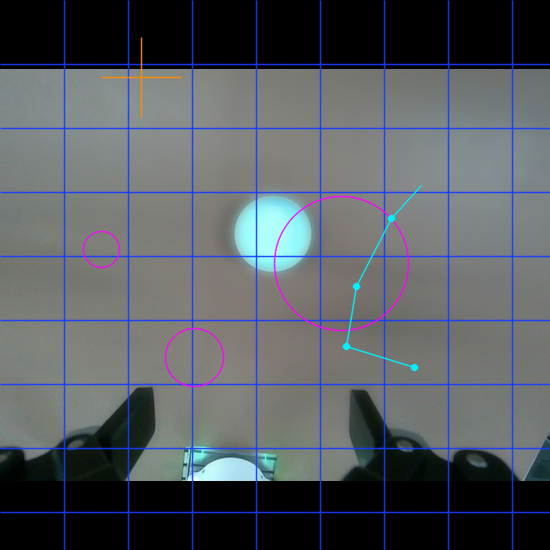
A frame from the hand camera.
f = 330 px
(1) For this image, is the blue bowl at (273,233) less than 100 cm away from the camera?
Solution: yes
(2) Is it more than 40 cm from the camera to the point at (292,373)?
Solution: yes
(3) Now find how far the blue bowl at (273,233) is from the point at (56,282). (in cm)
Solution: 38.4
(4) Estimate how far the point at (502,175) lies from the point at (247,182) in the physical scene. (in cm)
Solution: 42.1
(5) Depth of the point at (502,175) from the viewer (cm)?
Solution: 54.5
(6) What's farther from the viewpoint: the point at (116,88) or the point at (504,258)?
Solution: point at (504,258)
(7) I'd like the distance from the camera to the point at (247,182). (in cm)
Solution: 53.5
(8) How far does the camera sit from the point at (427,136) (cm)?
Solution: 52.3
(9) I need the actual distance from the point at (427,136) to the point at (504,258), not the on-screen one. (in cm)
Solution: 26.1
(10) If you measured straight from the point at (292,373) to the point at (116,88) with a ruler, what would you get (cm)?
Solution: 56.1
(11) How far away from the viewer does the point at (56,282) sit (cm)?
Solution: 57.3
